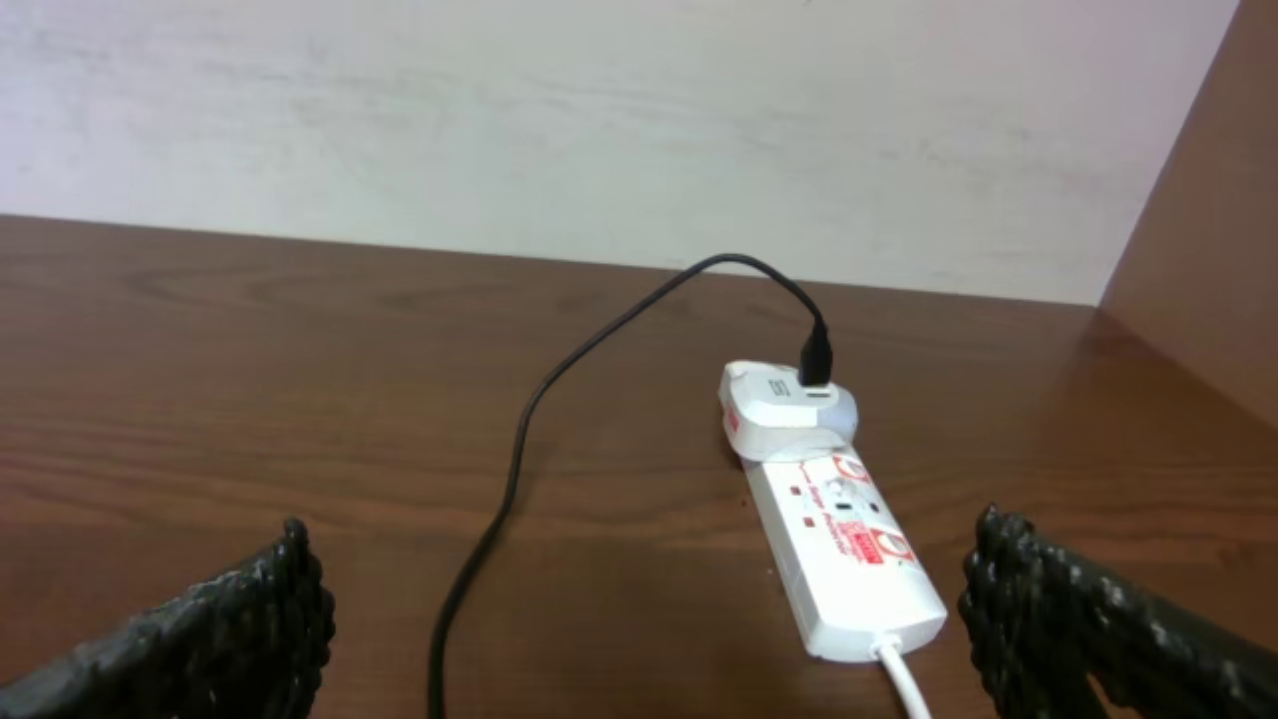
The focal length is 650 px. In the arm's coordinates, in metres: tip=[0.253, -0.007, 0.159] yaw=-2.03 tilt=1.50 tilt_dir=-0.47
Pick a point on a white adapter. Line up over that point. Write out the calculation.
White adapter: at (783, 406)
Spot straight below the gripper: below the image
Error right in the image ≈ 0.089 m
Error up in the image ≈ 0.219 m
Image right, in the arm's axes = (cos(yaw), sin(yaw)) = (cos(-2.03), sin(-2.03)) = (-0.443, -0.896)
Image up, in the arm's axes = (-sin(yaw), cos(yaw)) = (0.896, -0.443)
Move = error right × image right + error up × image up = 0.089 × (-0.443, -0.896) + 0.219 × (0.896, -0.443) = (0.157, -0.177) m
New position = tip + move = (0.253, -0.007) + (0.157, -0.177) = (0.410, -0.184) m
Distance to move = √(0.157² + (-0.177)²) = 0.237 m
Lined up before moving (within 0.02 m)? 0.237 ≥ 0.02, so no
